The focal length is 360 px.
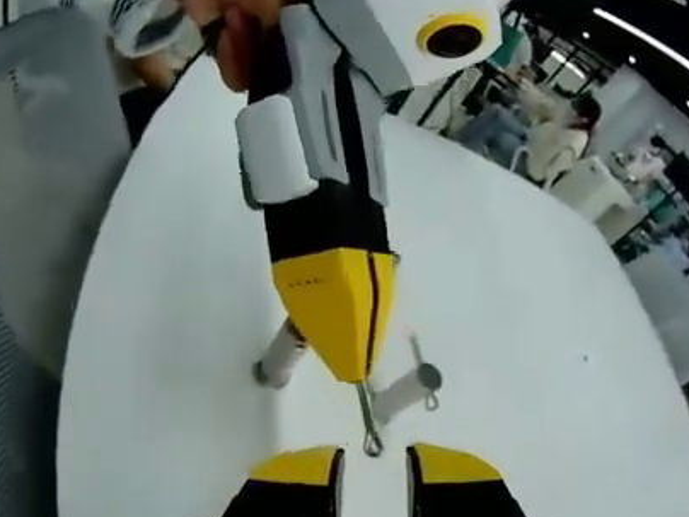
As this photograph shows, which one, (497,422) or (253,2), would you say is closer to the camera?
(253,2)

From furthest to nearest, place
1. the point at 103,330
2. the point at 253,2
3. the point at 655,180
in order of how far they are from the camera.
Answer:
the point at 655,180 → the point at 103,330 → the point at 253,2

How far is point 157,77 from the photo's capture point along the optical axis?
0.660m

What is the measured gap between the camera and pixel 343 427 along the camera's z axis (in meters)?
0.226

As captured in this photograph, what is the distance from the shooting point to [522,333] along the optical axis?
0.388 meters

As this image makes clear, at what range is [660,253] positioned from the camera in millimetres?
808

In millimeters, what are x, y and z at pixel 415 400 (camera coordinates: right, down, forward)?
(43, 87, 208)

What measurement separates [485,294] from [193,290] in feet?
1.039

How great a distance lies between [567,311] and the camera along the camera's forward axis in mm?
486

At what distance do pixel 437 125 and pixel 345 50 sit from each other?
7.419 ft

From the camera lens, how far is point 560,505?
24.5 cm

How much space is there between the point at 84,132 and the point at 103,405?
218 mm

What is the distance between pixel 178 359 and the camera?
0.208 m

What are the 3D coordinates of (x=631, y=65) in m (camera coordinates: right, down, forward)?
(4.241, -3.087, 3.602)

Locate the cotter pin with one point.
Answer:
(367, 422)

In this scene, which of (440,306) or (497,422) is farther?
(440,306)

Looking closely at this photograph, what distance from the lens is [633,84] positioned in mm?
3645

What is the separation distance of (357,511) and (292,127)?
0.712 feet
